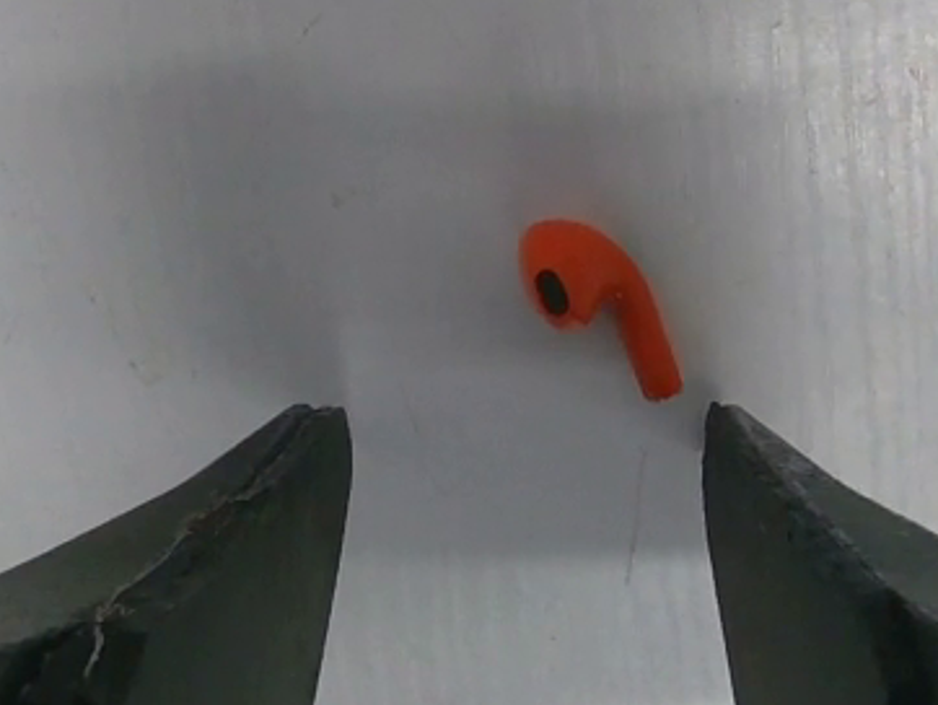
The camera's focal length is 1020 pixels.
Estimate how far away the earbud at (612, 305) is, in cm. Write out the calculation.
Real size ≈ 2.7 cm
Opposite edges: (525, 238), (672, 352)
Apparent size = sqrt((672 - 525)^2 + (352 - 238)^2) = 186 px
Depth = focal length * real size / apparent size = 1020 * 2.7 / 186 = 14.8 cm
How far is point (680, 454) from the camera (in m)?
0.152
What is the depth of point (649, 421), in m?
0.151
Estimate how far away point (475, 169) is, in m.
0.143
